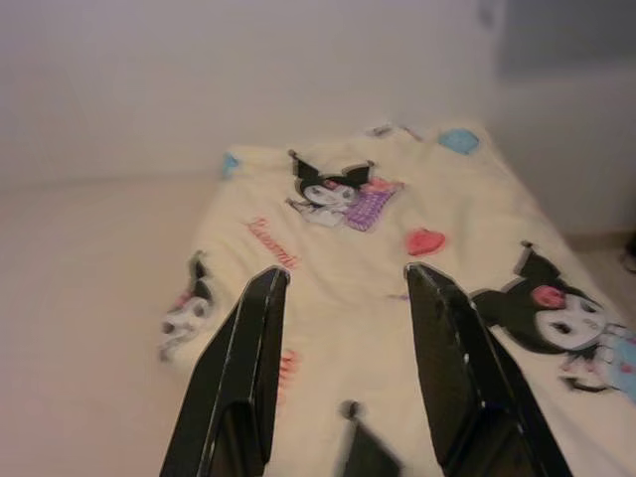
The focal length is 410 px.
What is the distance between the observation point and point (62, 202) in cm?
97.9

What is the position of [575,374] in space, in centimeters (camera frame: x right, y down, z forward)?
(29.5, 15.6, 47.7)

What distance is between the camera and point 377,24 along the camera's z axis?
0.848 metres

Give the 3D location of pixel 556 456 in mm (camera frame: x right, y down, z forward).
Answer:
(35, 32, 61)

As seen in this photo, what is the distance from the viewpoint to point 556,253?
0.649 meters

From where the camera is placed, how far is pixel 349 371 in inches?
18.19

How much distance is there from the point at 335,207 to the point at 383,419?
0.471 m

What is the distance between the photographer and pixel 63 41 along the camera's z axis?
855mm

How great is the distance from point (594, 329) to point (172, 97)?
908mm

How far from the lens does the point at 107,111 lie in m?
0.936

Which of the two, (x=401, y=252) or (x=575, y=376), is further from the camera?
(x=401, y=252)

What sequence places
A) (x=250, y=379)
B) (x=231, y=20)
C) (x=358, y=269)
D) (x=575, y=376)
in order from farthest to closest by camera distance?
(x=231, y=20) > (x=358, y=269) > (x=575, y=376) > (x=250, y=379)

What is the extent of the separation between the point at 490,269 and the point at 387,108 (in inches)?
19.18

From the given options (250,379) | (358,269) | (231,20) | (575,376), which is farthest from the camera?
(231,20)

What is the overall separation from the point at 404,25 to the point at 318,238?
492 mm

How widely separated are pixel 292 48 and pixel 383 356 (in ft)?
2.258

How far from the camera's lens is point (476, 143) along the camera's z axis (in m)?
0.912

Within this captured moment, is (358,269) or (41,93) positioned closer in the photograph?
(358,269)

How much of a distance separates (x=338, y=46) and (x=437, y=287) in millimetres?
887

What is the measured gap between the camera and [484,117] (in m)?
0.971

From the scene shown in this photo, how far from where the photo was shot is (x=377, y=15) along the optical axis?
0.839m

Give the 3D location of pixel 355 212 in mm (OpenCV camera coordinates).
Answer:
(64, -54, 801)

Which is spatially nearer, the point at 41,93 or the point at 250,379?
the point at 250,379
